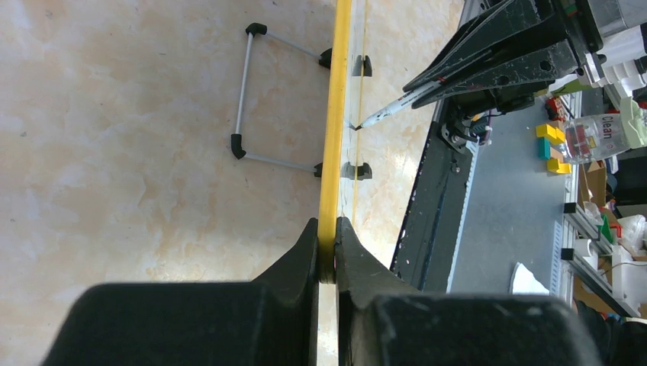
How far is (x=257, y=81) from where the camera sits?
36.7 centimetres

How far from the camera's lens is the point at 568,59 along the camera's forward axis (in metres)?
0.200

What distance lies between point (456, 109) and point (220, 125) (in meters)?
0.419

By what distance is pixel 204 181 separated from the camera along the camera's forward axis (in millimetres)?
318

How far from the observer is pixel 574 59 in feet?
0.655

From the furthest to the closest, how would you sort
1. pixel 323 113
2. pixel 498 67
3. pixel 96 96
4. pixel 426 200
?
pixel 426 200
pixel 323 113
pixel 96 96
pixel 498 67

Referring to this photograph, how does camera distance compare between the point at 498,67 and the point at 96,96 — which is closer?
the point at 498,67

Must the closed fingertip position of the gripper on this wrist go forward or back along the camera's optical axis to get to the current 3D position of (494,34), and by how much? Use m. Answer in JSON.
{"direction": "forward", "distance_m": 0.073}

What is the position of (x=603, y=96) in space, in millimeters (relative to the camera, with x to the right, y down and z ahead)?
(983, -310, 1164)

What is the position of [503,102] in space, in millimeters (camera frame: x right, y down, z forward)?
(270, -124, 505)

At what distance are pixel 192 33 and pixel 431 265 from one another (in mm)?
433

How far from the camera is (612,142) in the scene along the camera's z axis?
2.562 ft

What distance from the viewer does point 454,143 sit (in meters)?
0.565

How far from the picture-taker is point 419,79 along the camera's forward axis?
272 mm

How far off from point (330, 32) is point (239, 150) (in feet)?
0.725

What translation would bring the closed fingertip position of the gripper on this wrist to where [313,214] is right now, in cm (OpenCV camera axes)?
(-1.8, 1.8, 23.7)

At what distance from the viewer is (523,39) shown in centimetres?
22.0

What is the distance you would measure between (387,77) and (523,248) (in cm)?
45.6

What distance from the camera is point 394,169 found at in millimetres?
481

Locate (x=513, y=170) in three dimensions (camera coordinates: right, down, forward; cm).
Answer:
(39.1, -2.7, 69.3)

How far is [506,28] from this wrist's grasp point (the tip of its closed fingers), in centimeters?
18.1

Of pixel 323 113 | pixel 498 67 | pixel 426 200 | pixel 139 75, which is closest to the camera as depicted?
pixel 498 67

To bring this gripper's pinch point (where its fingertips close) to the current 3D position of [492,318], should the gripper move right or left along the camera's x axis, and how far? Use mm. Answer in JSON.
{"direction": "right", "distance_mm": 16}

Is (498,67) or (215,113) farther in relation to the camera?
(215,113)

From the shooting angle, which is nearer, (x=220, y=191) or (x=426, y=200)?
(x=220, y=191)

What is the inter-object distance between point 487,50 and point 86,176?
0.324 metres

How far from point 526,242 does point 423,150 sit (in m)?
0.349
